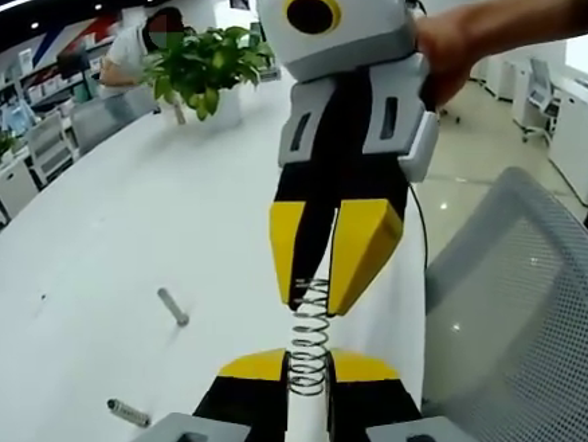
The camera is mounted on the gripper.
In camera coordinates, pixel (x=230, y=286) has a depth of 34.1 centimetres.
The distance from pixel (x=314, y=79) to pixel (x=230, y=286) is 26.6 centimetres.
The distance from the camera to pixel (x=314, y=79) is 15.5 centimetres.
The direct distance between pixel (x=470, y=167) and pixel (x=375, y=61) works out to 239.2 centimetres.
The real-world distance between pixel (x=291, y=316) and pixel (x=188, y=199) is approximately 32.8 centimetres.
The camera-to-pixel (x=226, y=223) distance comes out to 44.2 centimetres.
